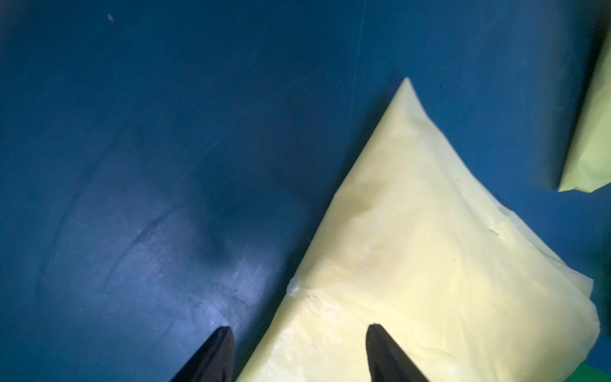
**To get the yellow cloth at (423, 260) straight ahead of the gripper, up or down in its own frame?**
Down

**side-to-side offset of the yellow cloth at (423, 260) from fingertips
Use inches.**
Right by 3.5 in

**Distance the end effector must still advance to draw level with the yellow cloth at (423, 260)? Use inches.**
2.3 in

